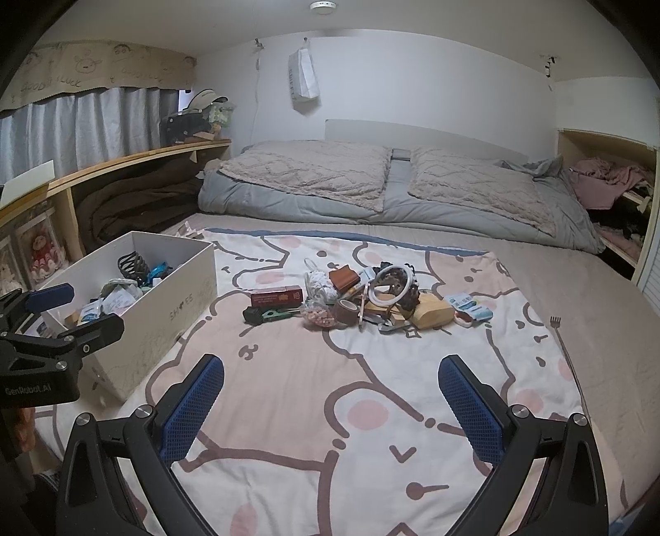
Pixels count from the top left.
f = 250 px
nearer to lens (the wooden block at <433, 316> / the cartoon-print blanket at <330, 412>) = cartoon-print blanket
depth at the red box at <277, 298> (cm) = 41.9
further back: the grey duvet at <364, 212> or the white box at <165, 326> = grey duvet
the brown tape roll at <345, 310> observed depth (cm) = 39.5
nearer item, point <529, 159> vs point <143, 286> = point <143, 286>
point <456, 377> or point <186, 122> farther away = point <186, 122>
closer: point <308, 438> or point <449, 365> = point <449, 365>
